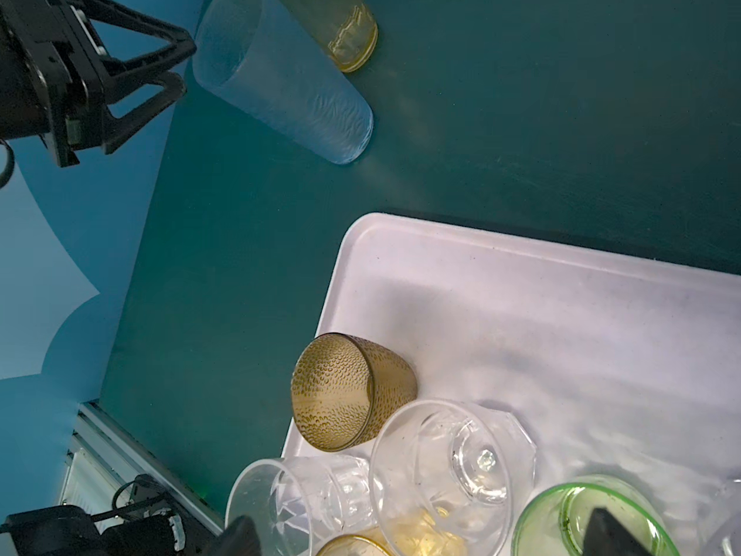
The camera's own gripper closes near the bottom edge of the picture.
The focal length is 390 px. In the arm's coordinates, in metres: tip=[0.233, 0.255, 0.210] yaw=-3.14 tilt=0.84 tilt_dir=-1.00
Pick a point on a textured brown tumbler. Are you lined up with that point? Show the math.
Textured brown tumbler: pixel (352, 379)
Spot straight below the gripper: (562, 447)
Gap right in the image ~ -0.114 m
Gap up in the image ~ 0.042 m
Image right, in the arm's axes = (cos(yaw), sin(yaw)) = (cos(-3.14), sin(-3.14)) = (-1.000, -0.002)
Image up, in the arm's axes = (-sin(yaw), cos(yaw)) = (0.002, -1.000)
Move = gap right * image right + gap up * image up = -0.114 * (-1.000, -0.002) + 0.042 * (0.002, -1.000) = (0.114, -0.042) m
Goal = tip + move = (0.233, 0.255) + (0.114, -0.042) = (0.347, 0.213) m
Distance to move = sqrt(0.114**2 + (-0.042)**2) = 0.121 m
Lined up (within 0.02 m)? 0.121 >= 0.02, so no
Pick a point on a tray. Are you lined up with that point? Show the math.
Tray: pixel (676, 377)
Spot straight below the gripper: (562, 447)
Gap right in the image ~ 0.068 m
Gap up in the image ~ 0.041 m
Image right, in the arm's axes = (cos(yaw), sin(yaw)) = (cos(-3.14), sin(-3.14)) = (-1.000, -0.002)
Image up, in the arm's axes = (-sin(yaw), cos(yaw)) = (0.002, -1.000)
Move = gap right * image right + gap up * image up = 0.068 * (-1.000, -0.002) + 0.041 * (0.002, -1.000) = (-0.068, -0.041) m
Goal = tip + move = (0.233, 0.255) + (-0.068, -0.041) = (0.165, 0.214) m
Distance to move = sqrt((-0.068)**2 + (-0.041)**2) = 0.079 m
Lined up (within 0.02 m)? 0.079 >= 0.02, so no
